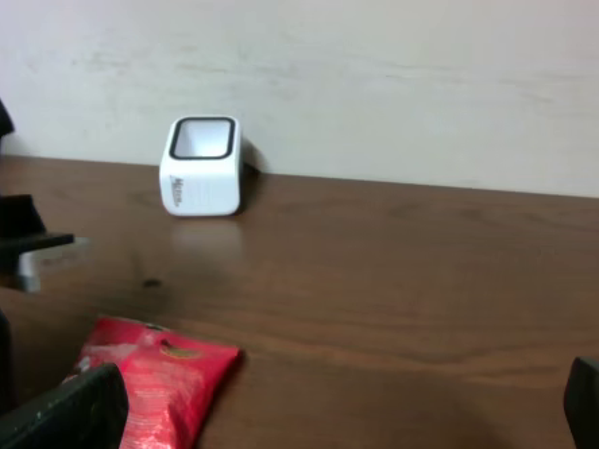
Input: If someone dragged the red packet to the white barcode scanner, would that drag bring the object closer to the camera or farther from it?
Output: farther
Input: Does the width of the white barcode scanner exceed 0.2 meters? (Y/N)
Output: N
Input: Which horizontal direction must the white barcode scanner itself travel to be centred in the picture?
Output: right
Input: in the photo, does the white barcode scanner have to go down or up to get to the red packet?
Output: down
